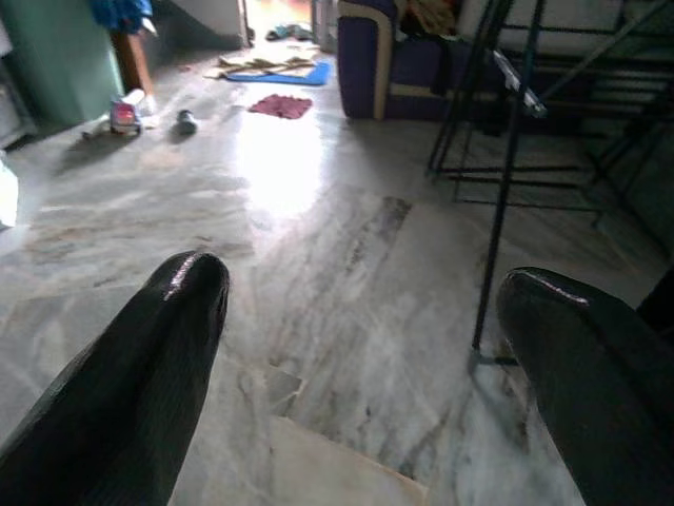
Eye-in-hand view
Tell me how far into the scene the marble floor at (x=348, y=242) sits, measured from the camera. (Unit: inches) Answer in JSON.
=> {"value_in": 50.4}
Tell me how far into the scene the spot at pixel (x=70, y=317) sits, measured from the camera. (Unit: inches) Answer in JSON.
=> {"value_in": 41.1}
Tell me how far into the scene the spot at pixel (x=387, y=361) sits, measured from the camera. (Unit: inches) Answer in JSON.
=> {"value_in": 38.4}
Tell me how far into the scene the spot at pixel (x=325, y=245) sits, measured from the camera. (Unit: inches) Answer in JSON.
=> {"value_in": 50.0}
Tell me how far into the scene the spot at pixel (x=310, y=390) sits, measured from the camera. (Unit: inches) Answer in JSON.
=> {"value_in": 36.0}
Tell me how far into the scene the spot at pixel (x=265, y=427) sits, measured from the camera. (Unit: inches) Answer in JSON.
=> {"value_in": 33.6}
